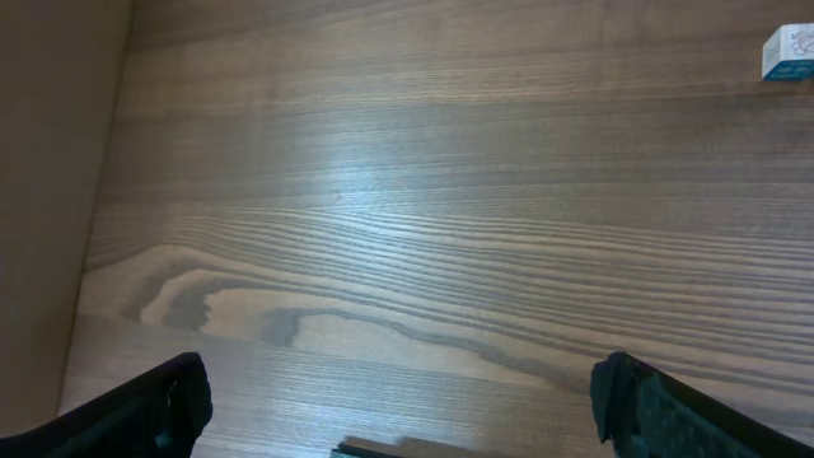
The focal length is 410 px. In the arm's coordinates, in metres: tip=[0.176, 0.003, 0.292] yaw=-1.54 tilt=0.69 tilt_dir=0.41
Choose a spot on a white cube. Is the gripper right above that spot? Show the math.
White cube: pixel (790, 45)
Going straight down, the gripper lands at: (503, 322)
Offset right in the picture ≈ 0.232 m
Offset up in the picture ≈ 0.218 m
Picture right, in the arm's axes = (cos(yaw), sin(yaw)) = (cos(-1.54), sin(-1.54)) = (0.031, -1.000)
Picture up, in the arm's axes = (-sin(yaw), cos(yaw)) = (1.000, 0.031)
Move = offset right * picture right + offset up * picture up = 0.232 * (0.031, -1.000) + 0.218 * (1.000, 0.031) = (0.225, -0.225) m
Target = tip + move = (0.176, 0.003) + (0.225, -0.225) = (0.401, -0.222) m
Distance to move = sqrt(0.225^2 + (-0.225)^2) = 0.318 m
Lined up (within 0.02 m)? 0.318 >= 0.02, so no
